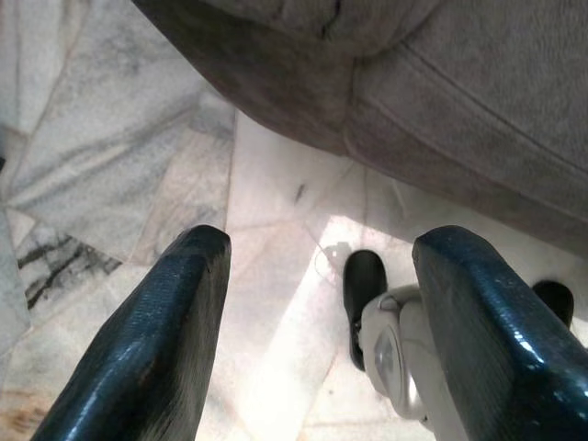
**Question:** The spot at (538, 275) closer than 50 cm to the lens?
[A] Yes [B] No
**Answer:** B

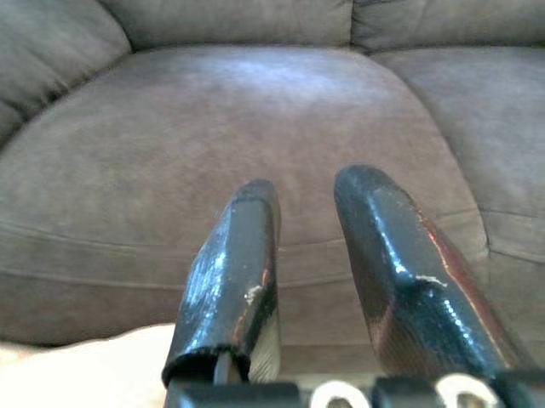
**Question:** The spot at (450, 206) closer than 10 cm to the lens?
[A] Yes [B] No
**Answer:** B

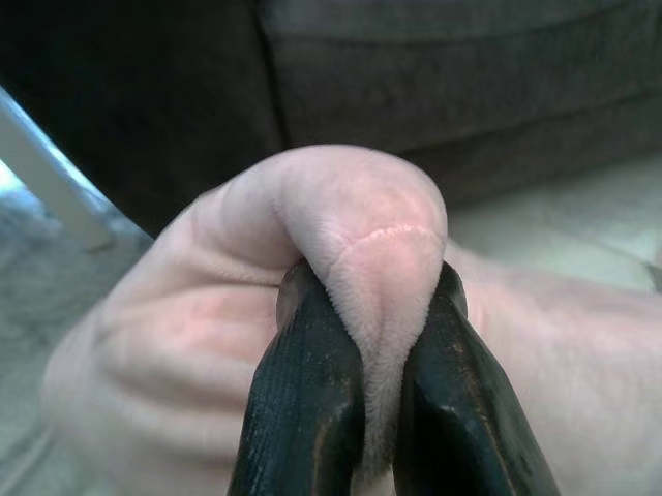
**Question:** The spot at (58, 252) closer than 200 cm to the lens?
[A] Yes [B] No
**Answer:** A

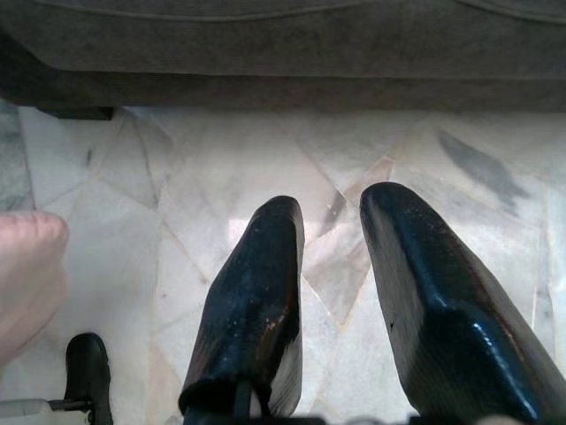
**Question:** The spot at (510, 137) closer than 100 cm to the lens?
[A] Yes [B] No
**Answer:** A

